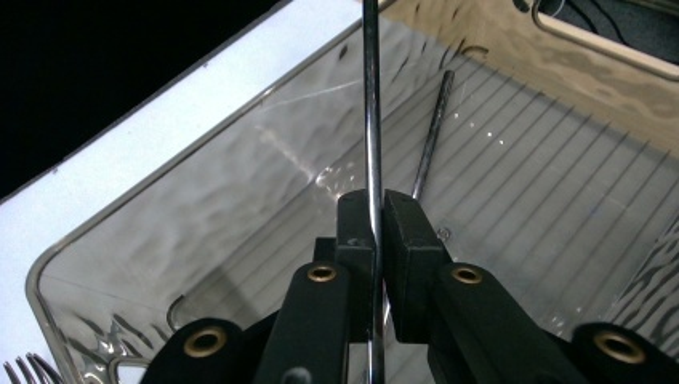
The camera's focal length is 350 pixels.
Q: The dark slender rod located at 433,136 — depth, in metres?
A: 0.204 metres
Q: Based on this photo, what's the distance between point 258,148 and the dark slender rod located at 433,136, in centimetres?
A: 10.5 centimetres
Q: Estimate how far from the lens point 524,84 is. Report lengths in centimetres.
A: 21.7 centimetres
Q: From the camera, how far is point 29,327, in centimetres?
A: 18.2 centimetres
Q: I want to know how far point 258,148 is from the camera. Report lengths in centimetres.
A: 15.4 centimetres
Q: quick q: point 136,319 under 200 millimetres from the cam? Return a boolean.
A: True
